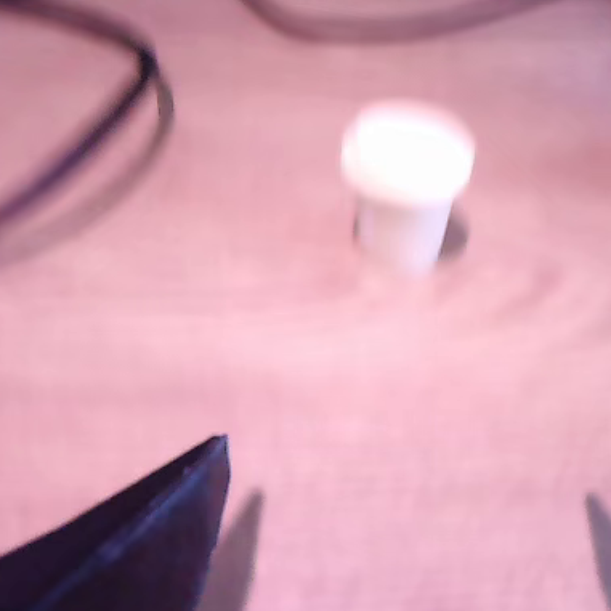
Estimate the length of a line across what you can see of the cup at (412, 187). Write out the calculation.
Physical size ≈ 3.4 cm
Endpoints: (341, 159), (453, 203)
Apparent size = √((453 − 341)² + (203 − 159)²) = 120 px
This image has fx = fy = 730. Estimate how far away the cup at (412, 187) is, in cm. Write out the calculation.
Depth = focal length × physical size / apparent size = 730 × 3.4 / 120 = 20.7 cm
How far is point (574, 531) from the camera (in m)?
0.164
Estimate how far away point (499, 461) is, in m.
0.177
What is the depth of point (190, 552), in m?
0.114
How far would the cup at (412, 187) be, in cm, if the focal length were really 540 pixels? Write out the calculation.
Depth = focal length × physical size / apparent size = 540 × 3.4 / 120 = 15.3 cm
